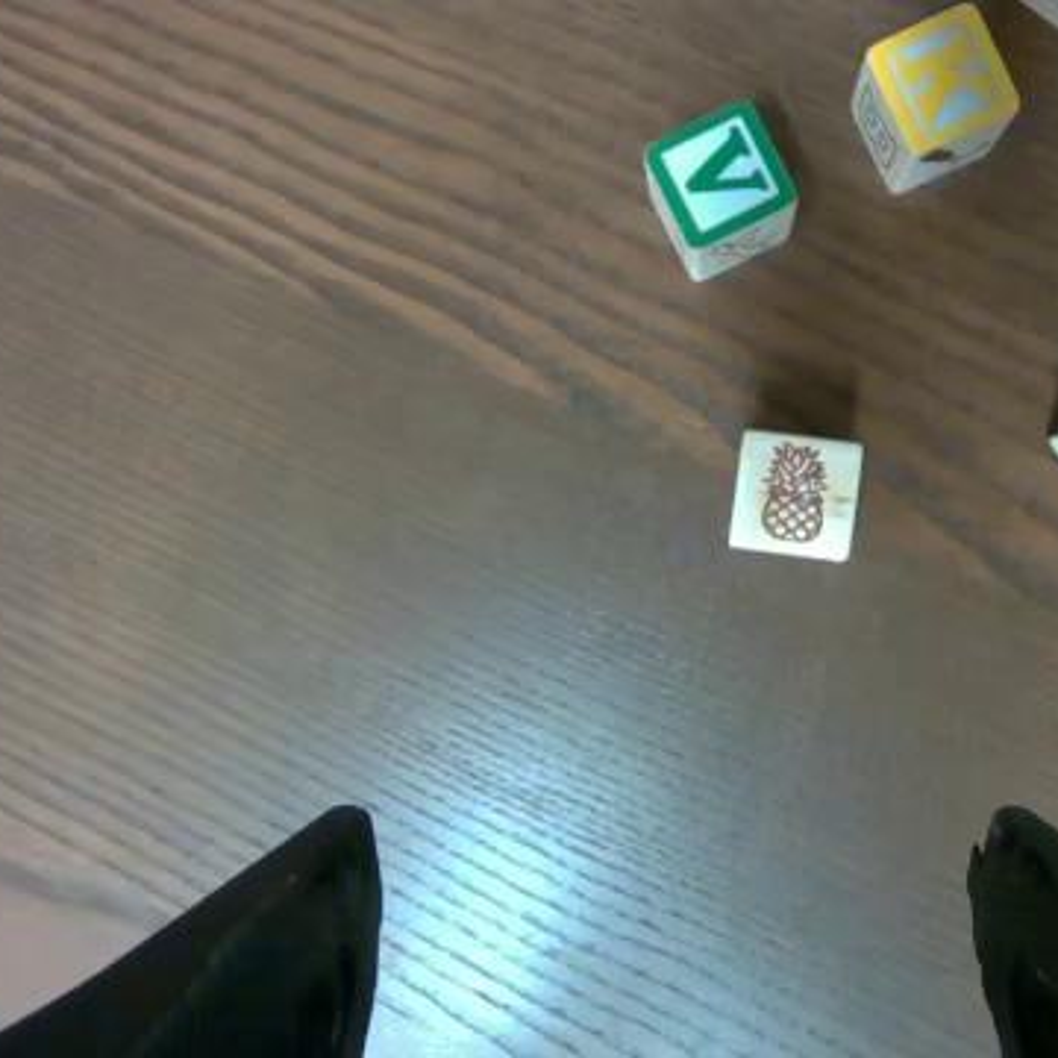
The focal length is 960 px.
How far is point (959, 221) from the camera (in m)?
0.267
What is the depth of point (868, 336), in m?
0.267
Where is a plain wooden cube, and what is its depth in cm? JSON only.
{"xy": [794, 489], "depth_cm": 23.7}
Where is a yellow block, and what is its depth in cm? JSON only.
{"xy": [938, 69], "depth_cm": 23.6}
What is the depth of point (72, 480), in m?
0.278
